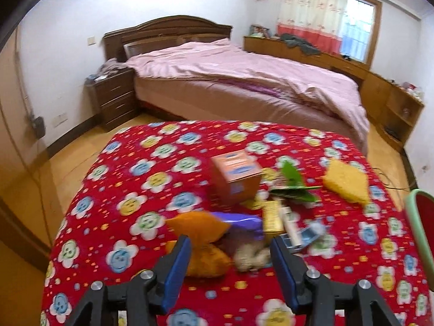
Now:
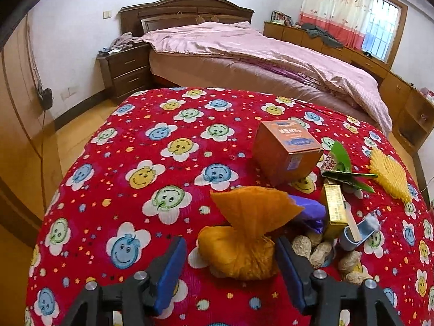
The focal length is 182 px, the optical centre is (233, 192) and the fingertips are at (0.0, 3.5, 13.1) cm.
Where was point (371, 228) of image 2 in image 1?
[314, 233]
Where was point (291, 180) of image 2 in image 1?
[242, 200]
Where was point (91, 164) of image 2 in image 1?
[90, 197]
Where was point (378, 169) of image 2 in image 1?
[332, 179]
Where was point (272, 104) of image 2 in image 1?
[235, 132]
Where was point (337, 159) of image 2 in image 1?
[287, 176]
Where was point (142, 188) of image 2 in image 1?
[129, 214]
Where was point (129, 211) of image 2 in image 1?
[121, 232]
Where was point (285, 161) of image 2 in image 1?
[227, 188]
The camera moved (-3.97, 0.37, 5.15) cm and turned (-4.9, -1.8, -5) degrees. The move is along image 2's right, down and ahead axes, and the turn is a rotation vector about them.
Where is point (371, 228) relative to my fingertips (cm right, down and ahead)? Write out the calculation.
Same point in image 1: (314, 233)
Lens distortion: too large to triangulate
Estimated depth ≈ 13.7 cm
Right of the camera ≈ 13.4 cm
Down from the camera ≈ 3.4 cm
From the fingertips = (right, down, depth) - fingertips = (13.4, 3.4, 13.7) - (0.0, 3.5, 13.1) = (13.4, -0.1, 0.6) cm
Would the fingertips close on that exact spot? no
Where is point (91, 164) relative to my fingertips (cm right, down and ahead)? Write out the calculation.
Same point in image 1: (90, 197)
Lens distortion: too large to triangulate
Estimated depth ≈ 16.7 cm
Right of the camera ≈ -16.8 cm
Down from the camera ≈ -3.3 cm
From the fingertips = (right, down, depth) - fingertips = (-16.8, -3.3, 16.7) - (0.0, 3.5, 13.1) = (-16.8, -6.8, 3.6) cm
Would the fingertips close on that exact spot? no
